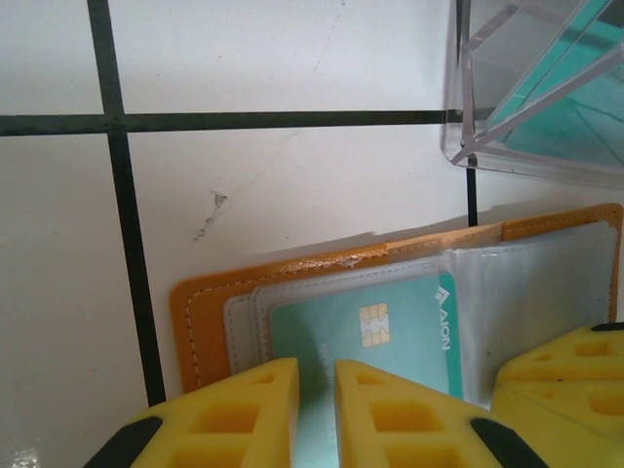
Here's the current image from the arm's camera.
How far from the spot at (100, 371) is the table @ (293, 58)? In meters, please.
0.086
The spot at (435, 241) and the spot at (561, 388): distance? In meters, please.
0.050
What's the camera depth reading for the table @ (293, 58)? In meters, please.
0.096
How far does the camera sit from the spot at (100, 371)? In meters, please.
0.084
Please determine how far apart the spot at (371, 338) and the spot at (119, 374) are. In meters, please.
0.061
Estimate the distance from the camera to the spot at (435, 241). In meters, please.
0.115
